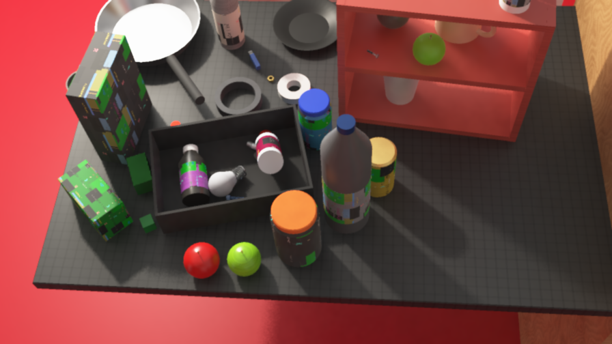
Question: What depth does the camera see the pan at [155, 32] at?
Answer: 169 cm.

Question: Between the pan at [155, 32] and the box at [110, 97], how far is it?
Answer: 37 cm.

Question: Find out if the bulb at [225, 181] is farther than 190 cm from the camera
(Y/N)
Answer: N.

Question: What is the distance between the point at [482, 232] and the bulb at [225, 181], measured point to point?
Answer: 50 cm.

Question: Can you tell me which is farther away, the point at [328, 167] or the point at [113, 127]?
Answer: The point at [113, 127].

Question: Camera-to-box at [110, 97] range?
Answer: 137 cm.

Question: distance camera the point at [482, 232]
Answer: 138 cm.

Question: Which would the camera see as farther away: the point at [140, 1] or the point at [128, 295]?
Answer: The point at [128, 295].

